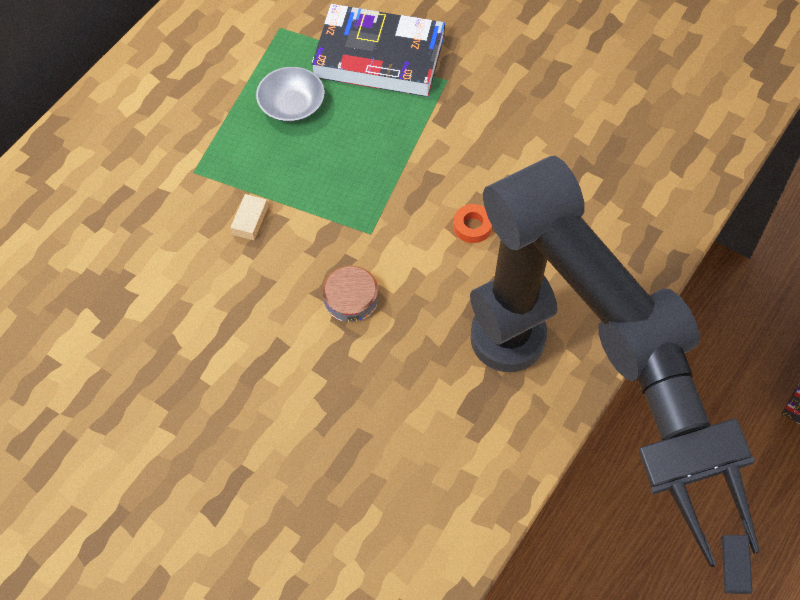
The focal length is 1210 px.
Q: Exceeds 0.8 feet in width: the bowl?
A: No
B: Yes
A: A
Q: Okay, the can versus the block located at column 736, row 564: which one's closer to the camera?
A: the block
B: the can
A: A
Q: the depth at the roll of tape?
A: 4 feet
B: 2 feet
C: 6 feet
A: C
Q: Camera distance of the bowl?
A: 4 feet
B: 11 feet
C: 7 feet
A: C
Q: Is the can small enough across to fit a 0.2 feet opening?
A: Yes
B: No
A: B
